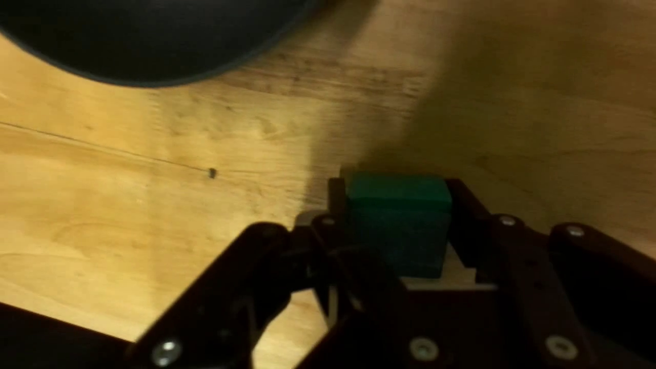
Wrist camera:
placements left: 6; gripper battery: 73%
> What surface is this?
It is a light wooden surface with visible grain and a thin seam or crack.
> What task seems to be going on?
Picking up or placing a block
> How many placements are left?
6 placements
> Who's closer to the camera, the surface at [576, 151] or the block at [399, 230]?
the block at [399, 230]
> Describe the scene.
A dark gripper with visible screws holds a green block above or on a light wooden surface. Part of a dark, rounded object, possibly a bowl or plate, shows at the top left. Shadows fall across the wood, and there is a small dark speck on it to the left.
